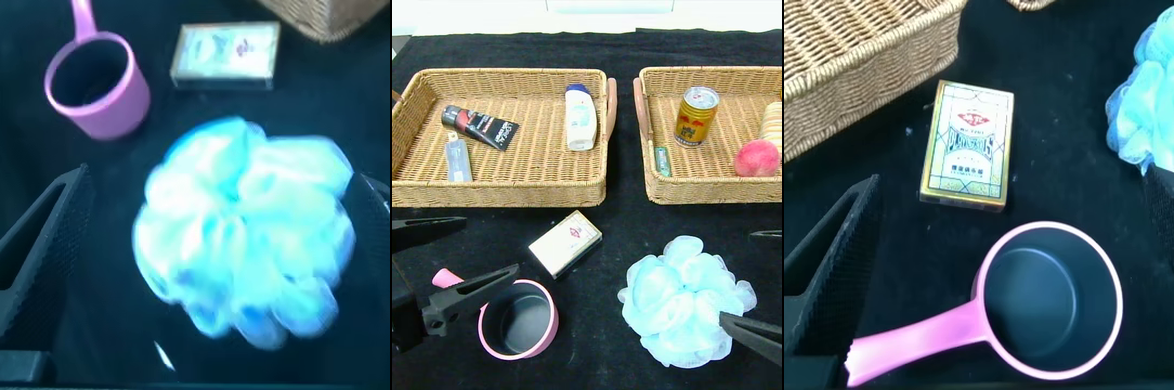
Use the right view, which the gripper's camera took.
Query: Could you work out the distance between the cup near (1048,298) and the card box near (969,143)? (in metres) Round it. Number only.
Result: 0.13
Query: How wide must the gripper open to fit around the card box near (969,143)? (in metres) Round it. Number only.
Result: 0.06
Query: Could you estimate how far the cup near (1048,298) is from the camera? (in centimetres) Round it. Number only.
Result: 25
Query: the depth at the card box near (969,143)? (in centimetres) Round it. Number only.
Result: 26
